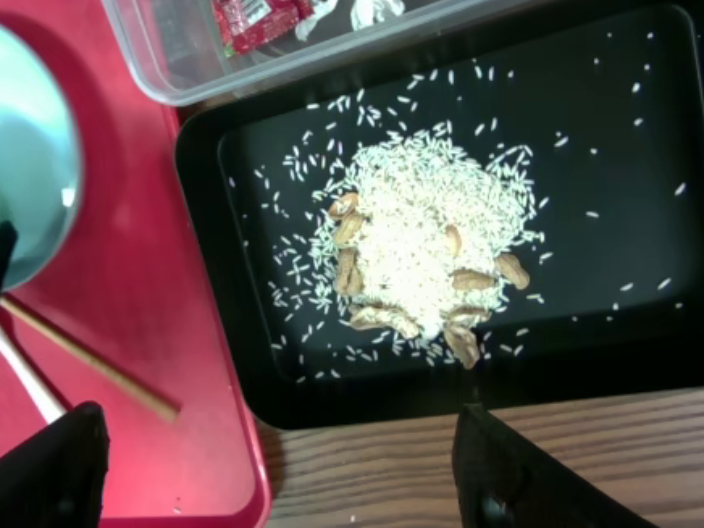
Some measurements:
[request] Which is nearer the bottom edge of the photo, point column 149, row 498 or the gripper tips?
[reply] point column 149, row 498
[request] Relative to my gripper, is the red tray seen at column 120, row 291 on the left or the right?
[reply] left
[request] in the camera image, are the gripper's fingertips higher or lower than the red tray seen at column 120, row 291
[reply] lower
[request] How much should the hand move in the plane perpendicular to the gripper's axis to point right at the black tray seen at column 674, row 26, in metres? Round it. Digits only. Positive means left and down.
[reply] (-0.19, -0.06)
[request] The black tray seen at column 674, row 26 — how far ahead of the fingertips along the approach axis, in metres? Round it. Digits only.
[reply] 0.19
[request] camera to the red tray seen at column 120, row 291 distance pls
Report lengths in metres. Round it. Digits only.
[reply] 0.36
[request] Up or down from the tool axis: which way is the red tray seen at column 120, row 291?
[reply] down
